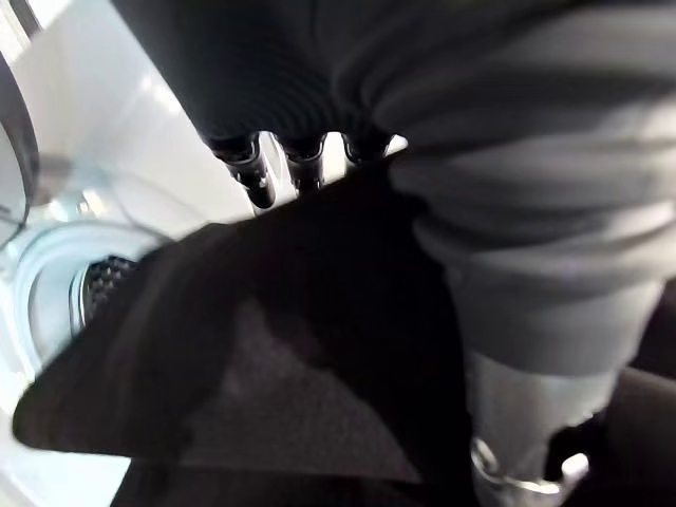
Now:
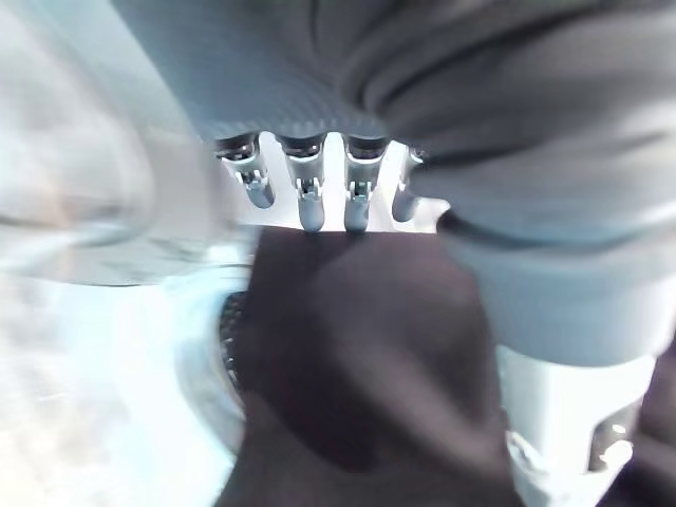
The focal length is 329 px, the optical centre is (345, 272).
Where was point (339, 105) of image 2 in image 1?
moved
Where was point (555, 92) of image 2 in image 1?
on the gripper
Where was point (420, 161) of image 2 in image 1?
on the gripper
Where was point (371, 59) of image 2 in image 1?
on the gripper
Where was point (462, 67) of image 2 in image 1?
on the gripper
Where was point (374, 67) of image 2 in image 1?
on the gripper
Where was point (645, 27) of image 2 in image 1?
on the gripper
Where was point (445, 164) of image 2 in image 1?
on the gripper
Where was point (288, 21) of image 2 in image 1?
on the gripper
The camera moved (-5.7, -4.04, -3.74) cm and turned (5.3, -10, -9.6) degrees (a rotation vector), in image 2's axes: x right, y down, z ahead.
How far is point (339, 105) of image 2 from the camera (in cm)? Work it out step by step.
Same point in image 1: it moved, so can't triangulate
Depth by eye ≈ 7.8 cm
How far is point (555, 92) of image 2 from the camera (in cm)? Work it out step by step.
Same point in image 1: it moves with the camera, so can't triangulate
Depth by eye ≈ 5.1 cm
